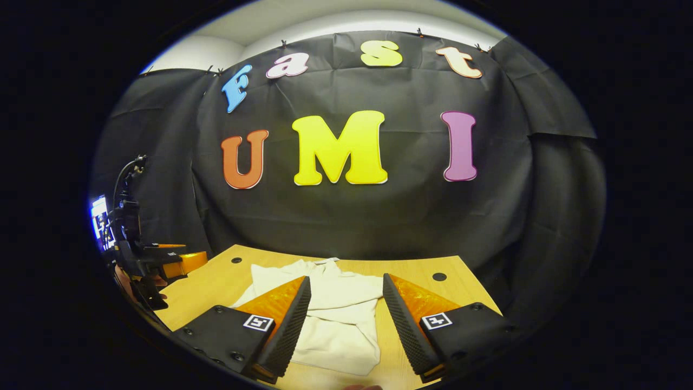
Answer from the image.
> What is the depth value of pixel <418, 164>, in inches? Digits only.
23.8
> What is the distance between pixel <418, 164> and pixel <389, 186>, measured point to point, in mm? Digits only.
146
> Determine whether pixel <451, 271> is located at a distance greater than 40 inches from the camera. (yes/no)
No.
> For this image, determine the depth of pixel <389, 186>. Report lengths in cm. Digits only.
63.5
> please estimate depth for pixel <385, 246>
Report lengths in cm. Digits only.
68.7
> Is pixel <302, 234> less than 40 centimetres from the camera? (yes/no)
No.
